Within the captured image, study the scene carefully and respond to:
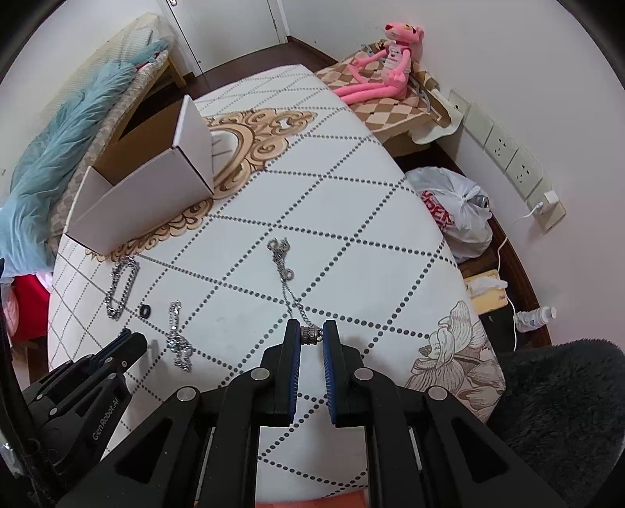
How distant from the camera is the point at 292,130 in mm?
234

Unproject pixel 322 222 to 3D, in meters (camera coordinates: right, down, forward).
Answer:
(0.009, -0.033, 0.182)

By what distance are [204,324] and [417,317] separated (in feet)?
0.50

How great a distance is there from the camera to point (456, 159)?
0.59 meters

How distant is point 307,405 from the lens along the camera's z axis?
0.440 ft

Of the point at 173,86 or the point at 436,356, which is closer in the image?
the point at 436,356

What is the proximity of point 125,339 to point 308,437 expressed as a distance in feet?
0.50

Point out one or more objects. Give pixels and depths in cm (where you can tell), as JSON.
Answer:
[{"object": "pink plush toy", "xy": [384, 63], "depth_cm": 51.8}, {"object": "plastic bag", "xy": [452, 211], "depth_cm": 44.7}, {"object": "silver bead", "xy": [310, 335], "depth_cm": 12.4}, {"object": "thin necklace", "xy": [284, 274]}, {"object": "bottle", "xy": [536, 316]}]

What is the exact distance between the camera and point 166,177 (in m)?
0.17

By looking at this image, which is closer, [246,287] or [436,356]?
[436,356]

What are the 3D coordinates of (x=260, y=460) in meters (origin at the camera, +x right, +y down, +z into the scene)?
(-0.035, 0.134, 0.122)

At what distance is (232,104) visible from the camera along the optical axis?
0.29 m

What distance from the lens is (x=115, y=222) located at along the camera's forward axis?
0.604 ft

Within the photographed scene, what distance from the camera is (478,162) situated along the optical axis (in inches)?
19.58

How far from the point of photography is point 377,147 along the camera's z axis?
0.20 m

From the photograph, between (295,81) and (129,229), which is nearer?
(129,229)

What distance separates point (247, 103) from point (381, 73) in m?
0.62

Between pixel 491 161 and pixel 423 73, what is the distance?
331 millimetres
